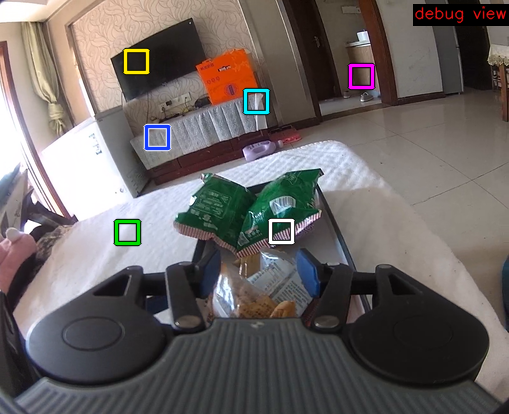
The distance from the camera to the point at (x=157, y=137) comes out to 1.84 m.
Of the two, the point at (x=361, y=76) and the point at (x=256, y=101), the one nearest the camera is the point at (x=256, y=101).
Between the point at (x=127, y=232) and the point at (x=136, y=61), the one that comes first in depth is the point at (x=127, y=232).
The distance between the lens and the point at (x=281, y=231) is 0.25 m.
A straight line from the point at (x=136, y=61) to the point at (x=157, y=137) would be 0.85 m long.
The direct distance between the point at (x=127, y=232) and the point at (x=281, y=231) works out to 0.39 m.
